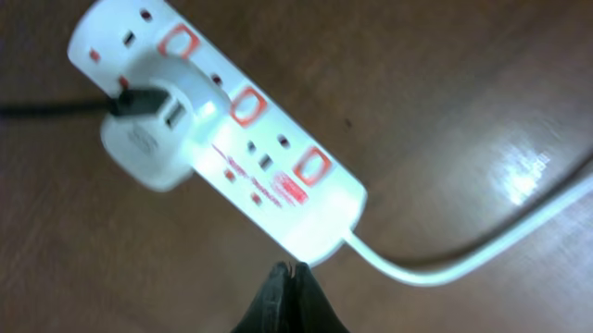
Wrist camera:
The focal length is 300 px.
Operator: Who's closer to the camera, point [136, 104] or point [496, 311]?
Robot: Point [136, 104]
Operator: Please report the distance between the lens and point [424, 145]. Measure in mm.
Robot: About 208 millimeters
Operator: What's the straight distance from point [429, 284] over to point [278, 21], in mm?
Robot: About 221 millimeters
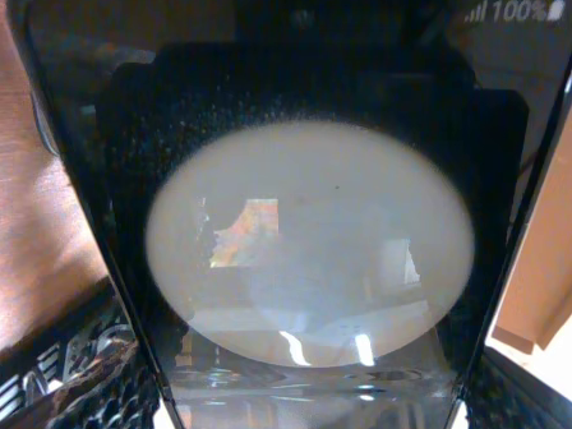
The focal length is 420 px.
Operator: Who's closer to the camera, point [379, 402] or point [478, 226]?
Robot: Point [478, 226]
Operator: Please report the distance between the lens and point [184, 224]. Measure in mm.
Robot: About 75 millimeters
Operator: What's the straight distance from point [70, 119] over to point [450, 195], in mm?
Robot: About 62 millimeters
